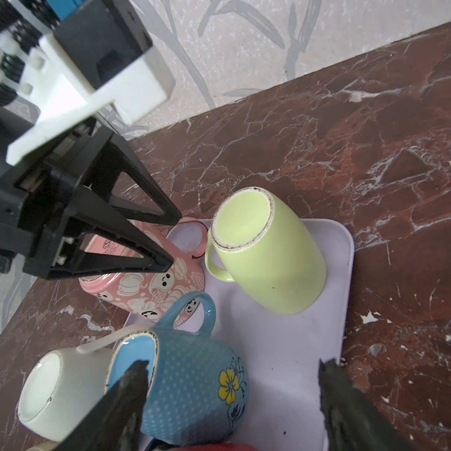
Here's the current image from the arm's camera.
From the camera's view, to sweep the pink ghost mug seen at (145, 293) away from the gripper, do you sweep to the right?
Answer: no
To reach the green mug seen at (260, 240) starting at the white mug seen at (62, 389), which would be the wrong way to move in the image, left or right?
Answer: left
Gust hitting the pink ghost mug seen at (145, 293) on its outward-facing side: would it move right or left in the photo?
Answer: right
